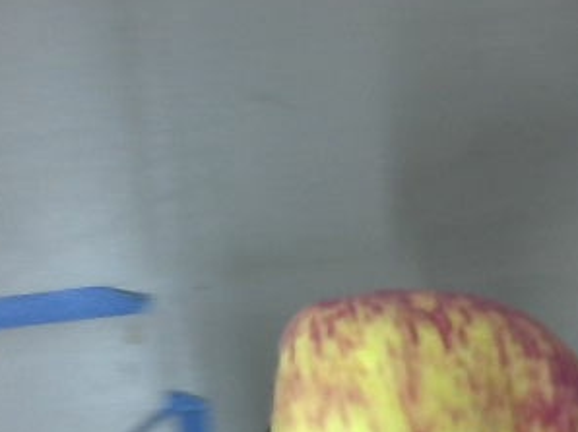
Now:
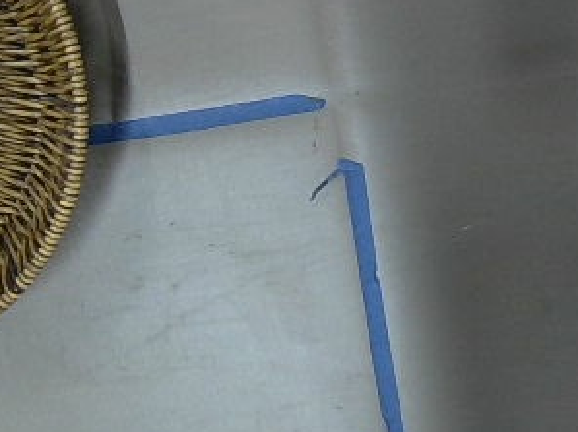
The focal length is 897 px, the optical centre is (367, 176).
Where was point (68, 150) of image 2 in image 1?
out of view
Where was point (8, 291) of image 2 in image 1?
out of view
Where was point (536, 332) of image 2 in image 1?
out of view
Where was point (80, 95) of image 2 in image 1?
out of view
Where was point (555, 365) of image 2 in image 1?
out of view
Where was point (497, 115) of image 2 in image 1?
hidden
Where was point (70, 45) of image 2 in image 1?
out of view
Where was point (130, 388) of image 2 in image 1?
out of view
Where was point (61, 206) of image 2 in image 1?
out of view
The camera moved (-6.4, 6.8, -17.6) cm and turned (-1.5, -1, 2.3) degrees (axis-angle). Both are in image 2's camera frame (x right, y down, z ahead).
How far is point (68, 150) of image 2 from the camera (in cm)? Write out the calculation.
Match in image 1: out of view, so can't triangulate
Depth by eye ≈ 41.8 cm
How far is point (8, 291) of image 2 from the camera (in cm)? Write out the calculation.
Match in image 1: out of view, so can't triangulate
Depth by eye ≈ 42.5 cm
